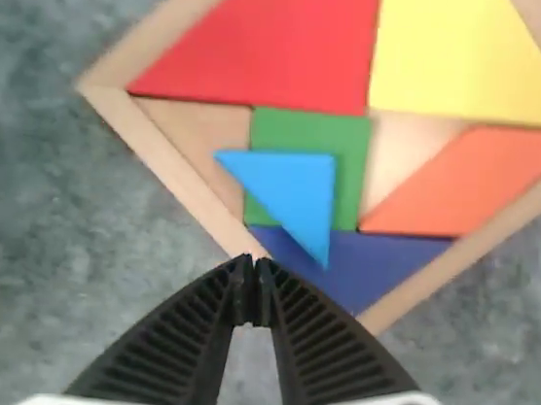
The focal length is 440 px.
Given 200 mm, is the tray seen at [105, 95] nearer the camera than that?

yep

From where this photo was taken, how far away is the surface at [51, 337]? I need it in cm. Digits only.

15.9

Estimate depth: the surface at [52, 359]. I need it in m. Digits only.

0.161

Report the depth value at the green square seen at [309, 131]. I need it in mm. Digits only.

136

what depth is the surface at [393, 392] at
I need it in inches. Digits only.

3.2

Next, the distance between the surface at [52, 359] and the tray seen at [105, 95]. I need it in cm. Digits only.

9.8

